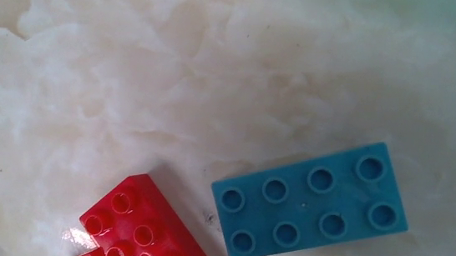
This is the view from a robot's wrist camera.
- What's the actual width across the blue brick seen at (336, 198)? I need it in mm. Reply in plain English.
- A gripper closing on the blue brick seen at (336, 198) needs an opening of about 30 millimeters.
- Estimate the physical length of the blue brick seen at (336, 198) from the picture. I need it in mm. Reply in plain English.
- Lengthwise, the blue brick seen at (336, 198) comes in at around 62 millimeters.
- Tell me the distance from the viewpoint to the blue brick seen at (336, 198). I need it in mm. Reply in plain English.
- The blue brick seen at (336, 198) sits 114 millimeters from the camera.
